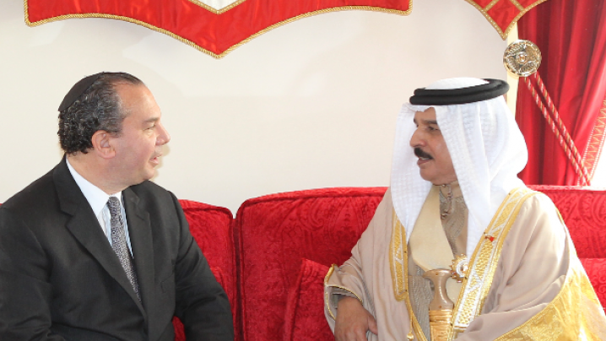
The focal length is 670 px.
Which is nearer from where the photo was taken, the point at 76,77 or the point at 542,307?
the point at 542,307

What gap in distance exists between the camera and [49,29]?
11.5ft

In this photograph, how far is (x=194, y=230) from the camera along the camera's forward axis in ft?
10.2

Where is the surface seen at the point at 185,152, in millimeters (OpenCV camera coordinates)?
(-661, -102, 3731)

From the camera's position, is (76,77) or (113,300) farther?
(76,77)

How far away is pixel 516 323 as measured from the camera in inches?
92.5

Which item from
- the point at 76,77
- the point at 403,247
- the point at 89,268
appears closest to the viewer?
the point at 89,268

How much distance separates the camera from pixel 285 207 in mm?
3201

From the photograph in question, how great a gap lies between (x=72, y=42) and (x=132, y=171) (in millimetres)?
1434

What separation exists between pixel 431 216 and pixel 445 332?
0.51m

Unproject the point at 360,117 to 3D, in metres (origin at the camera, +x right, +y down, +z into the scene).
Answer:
(0.34, -0.31, 3.94)

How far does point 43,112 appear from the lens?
3538 millimetres

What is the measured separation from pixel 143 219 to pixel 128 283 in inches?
11.8

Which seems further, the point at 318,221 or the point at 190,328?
the point at 318,221

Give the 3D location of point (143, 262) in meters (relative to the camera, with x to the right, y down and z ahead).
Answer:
(-0.60, 0.34, 2.49)

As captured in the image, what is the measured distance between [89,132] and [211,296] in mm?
837

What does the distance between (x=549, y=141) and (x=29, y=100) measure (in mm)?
2963

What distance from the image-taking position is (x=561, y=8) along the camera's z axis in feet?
12.7

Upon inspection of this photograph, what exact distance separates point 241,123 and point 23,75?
1185 millimetres

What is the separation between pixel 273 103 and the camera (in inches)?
150

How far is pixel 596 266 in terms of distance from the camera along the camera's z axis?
118 inches

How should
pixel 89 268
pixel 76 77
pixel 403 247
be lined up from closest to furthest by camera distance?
1. pixel 89 268
2. pixel 403 247
3. pixel 76 77

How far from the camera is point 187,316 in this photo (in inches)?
107
